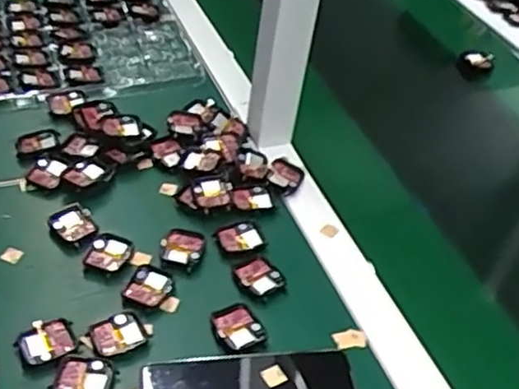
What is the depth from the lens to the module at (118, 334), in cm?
53.6
